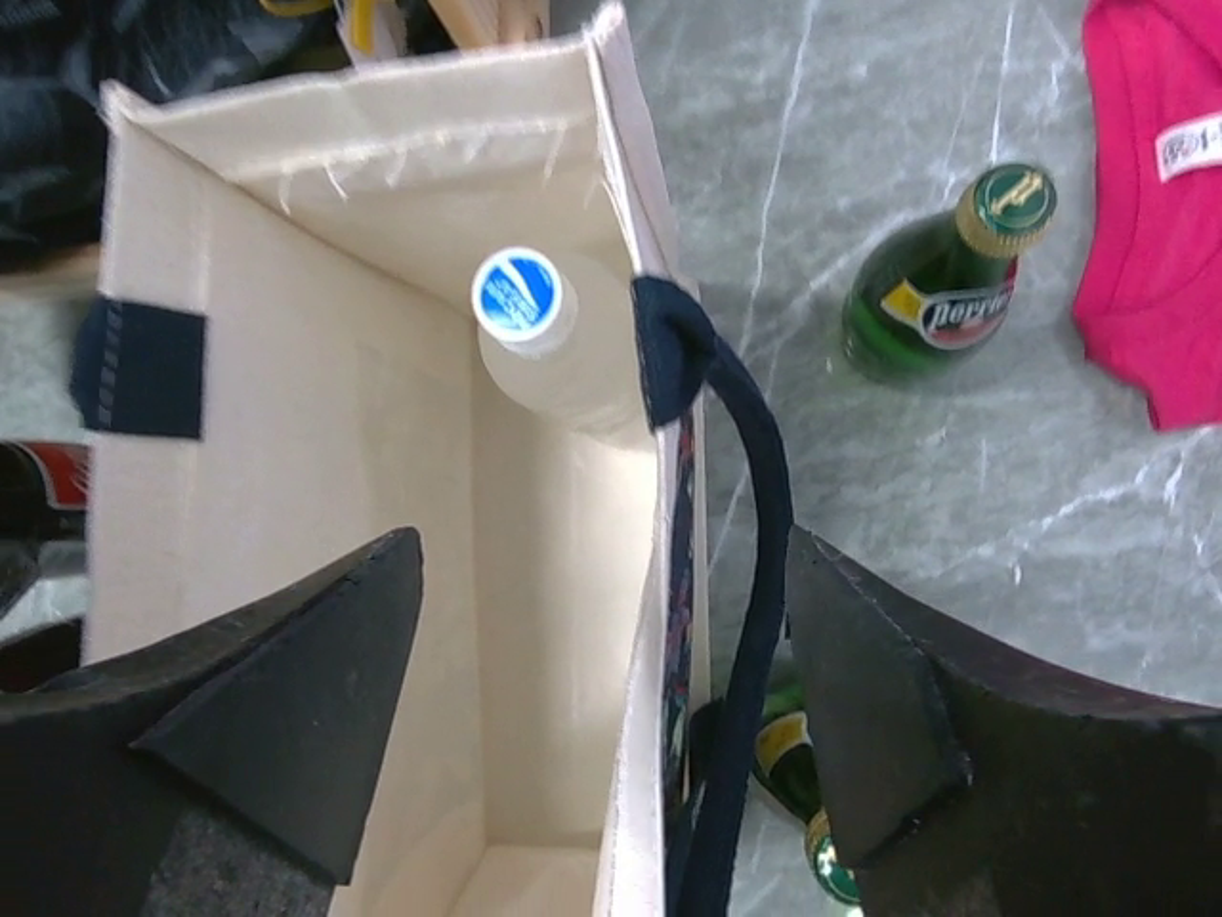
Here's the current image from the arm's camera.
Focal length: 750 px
Query: Of the bottle located at (930,295) and the green cap located at (1003,214), which lies nearer to the camera?
Result: the green cap
Query: teleop here, will the green cap located at (1003,214) fit between the pads at 60 mm open? Yes or no?
Result: yes
Query: What's the depth to the pink cloth? A rough figure will do.
Result: 387 mm
Query: At what distance from the camera does the bag located at (287,392) appear? A rough figure will do.
Result: 261 mm
